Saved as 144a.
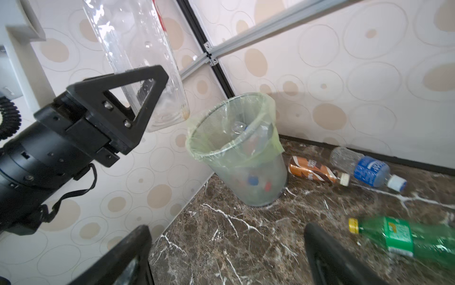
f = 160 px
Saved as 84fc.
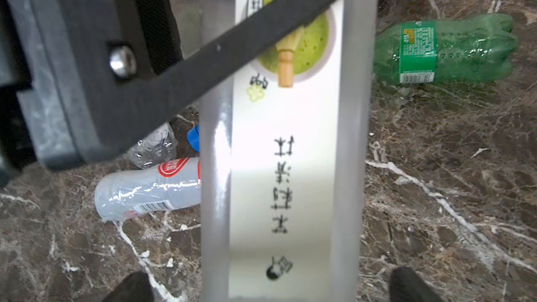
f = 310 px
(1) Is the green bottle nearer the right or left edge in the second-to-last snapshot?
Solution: right
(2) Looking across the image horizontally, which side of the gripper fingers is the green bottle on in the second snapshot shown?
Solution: right
